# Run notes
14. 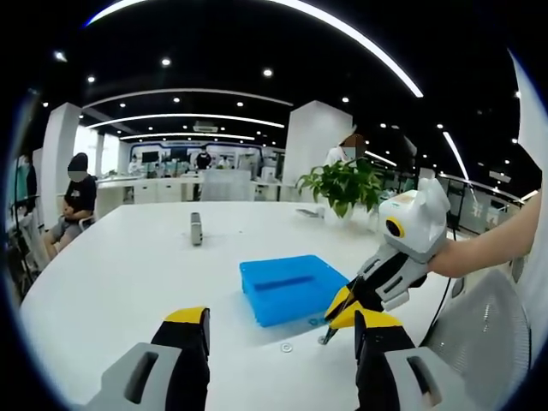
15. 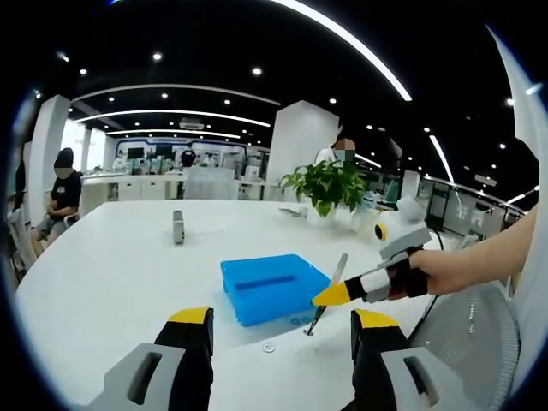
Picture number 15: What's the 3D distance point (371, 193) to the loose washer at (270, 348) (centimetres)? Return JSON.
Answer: {"result_cm": 78.5}
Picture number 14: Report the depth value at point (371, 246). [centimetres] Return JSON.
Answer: {"result_cm": 61.1}
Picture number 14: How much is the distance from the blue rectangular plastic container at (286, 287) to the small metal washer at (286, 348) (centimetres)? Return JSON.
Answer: {"result_cm": 14.3}
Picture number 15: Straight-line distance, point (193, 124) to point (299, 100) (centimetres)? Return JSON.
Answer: {"result_cm": 320.3}
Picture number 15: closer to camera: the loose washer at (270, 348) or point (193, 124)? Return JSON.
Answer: {"result": "loose washer at (270, 348)"}
